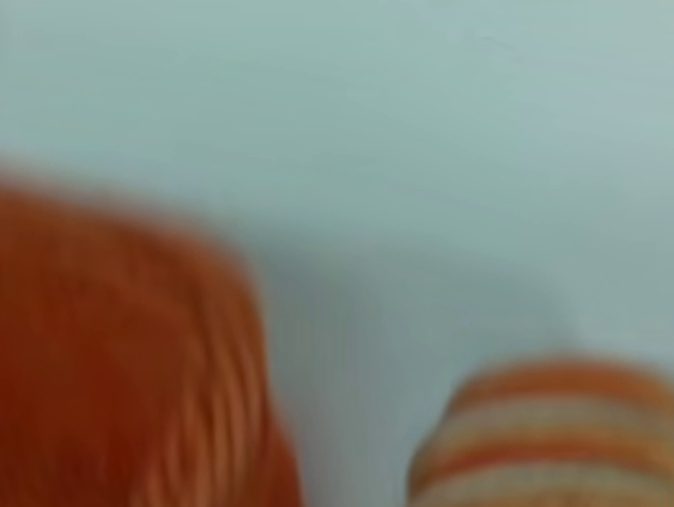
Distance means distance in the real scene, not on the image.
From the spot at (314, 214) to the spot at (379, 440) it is 2.8 inches.
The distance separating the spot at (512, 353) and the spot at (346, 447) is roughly 1.8 inches.
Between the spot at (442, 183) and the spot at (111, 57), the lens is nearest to the spot at (442, 183).
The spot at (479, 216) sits 13.2 inches from the camera.
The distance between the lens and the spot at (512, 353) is 12.4 inches.
